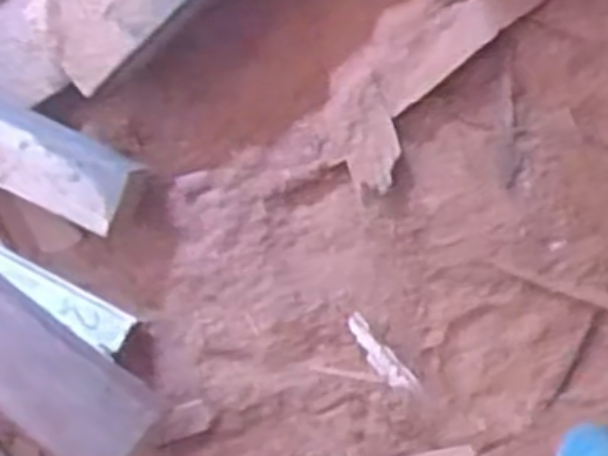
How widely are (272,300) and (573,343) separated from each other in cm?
33.6

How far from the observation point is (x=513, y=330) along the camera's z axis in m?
1.17

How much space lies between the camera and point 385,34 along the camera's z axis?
1.14 meters

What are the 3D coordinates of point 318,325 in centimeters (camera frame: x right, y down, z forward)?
(1.8, 10.6, 117.4)

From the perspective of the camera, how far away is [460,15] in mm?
1099

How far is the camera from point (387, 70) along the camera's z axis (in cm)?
112.0

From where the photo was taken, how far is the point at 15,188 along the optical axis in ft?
3.65

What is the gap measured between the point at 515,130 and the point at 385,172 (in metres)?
0.14

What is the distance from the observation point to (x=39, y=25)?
1077 mm

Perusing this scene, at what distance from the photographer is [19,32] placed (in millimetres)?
1102

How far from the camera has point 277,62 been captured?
4.101 feet

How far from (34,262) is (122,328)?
0.376 feet

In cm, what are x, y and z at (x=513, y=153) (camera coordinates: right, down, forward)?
(22.4, -7.8, 114.4)

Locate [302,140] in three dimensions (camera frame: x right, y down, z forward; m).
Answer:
(0.002, -0.092, 1.198)

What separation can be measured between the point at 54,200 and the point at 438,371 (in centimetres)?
43.3

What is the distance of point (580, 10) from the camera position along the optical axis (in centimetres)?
109.7

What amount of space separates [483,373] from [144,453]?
1.257 ft

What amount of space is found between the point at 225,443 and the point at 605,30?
0.60 meters
